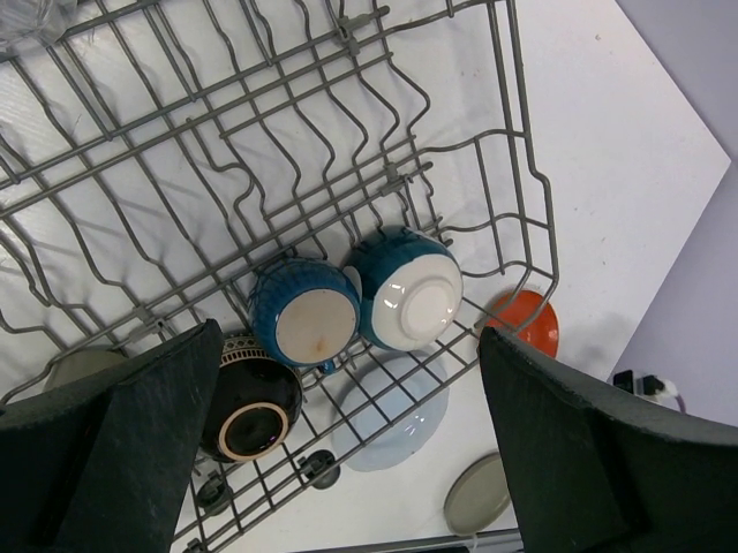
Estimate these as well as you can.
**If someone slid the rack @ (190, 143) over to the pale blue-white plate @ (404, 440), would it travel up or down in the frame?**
Down.

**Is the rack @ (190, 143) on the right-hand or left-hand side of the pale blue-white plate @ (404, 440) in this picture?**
Left.

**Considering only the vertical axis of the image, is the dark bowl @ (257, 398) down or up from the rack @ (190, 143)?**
Down.

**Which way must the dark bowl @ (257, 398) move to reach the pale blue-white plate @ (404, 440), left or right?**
Right.

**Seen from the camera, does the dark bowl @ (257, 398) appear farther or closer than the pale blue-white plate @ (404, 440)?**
Closer.

